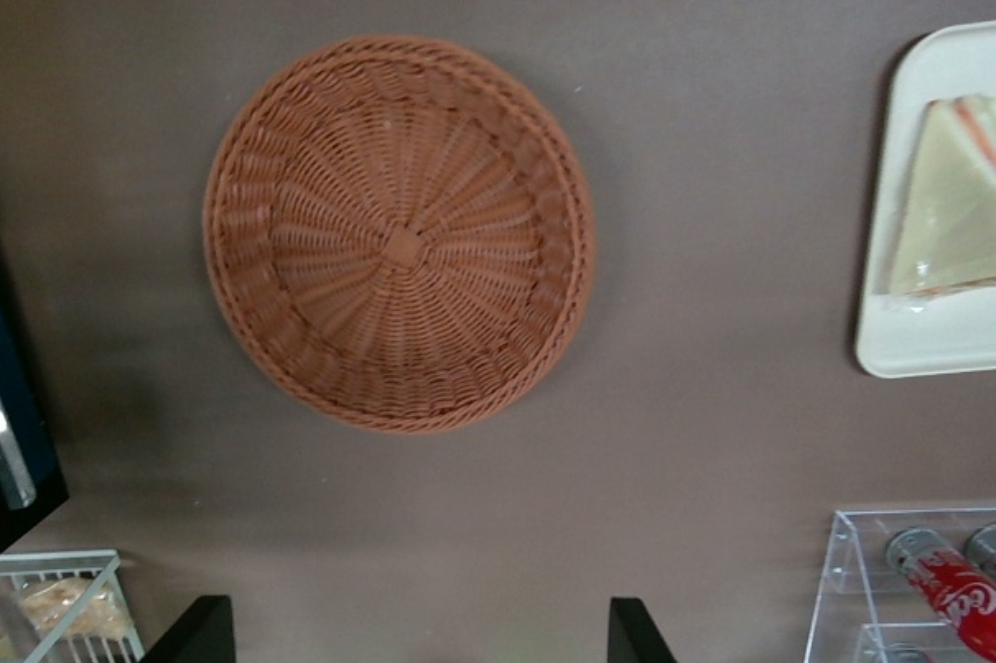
Query: I need to center on the reddish-brown wicker basket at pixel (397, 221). Shift left or right?
Result: left
Query: Where is the reddish-brown wicker basket vertically relative to where my hand is pointing, in the wrist camera image, in centimeters?
Result: up 13.8
Query: In the direction the gripper is pointing, how far off is the reddish-brown wicker basket, in centimeters?
Result: 37.5
